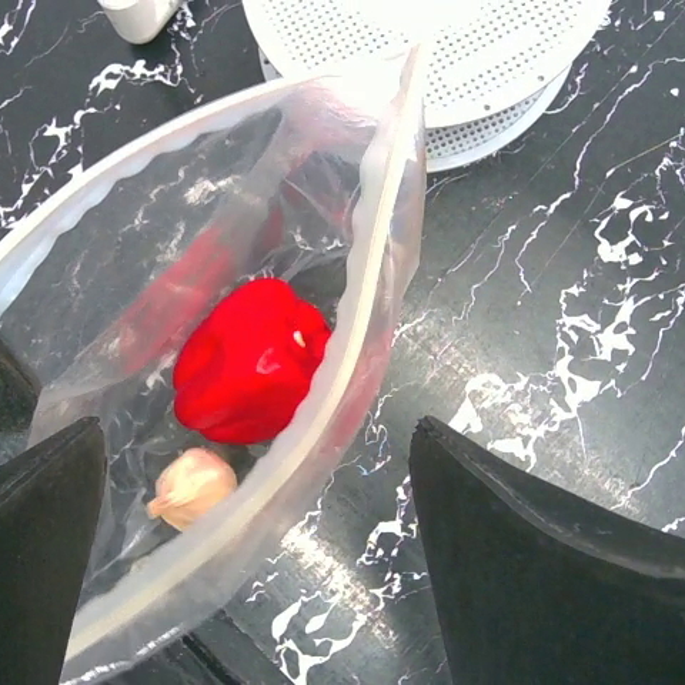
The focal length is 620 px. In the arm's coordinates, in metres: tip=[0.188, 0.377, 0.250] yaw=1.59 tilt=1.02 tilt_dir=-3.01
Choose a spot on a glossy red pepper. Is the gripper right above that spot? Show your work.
Glossy red pepper: pixel (246, 360)
Going straight down, the gripper lands at: (325, 430)
Gap right in the picture ≈ -0.033 m
Gap up in the picture ≈ 0.035 m
Picture right, in the arm's axes = (cos(yaw), sin(yaw)) = (cos(1.59), sin(1.59)) = (-0.019, 1.000)
Picture up, in the arm's axes = (-sin(yaw), cos(yaw)) = (-1.000, -0.019)
Move = gap right × picture right + gap up × picture up = -0.033 × (-0.019, 1.000) + 0.035 × (-1.000, -0.019) = (-0.034, -0.034) m
New position = tip + move = (0.188, 0.377) + (-0.034, -0.034) = (0.154, 0.343) m
Distance to move = √((-0.034)² + (-0.034)²) = 0.048 m
Lined up (within 0.02 m)? 0.048 ≥ 0.02, so no
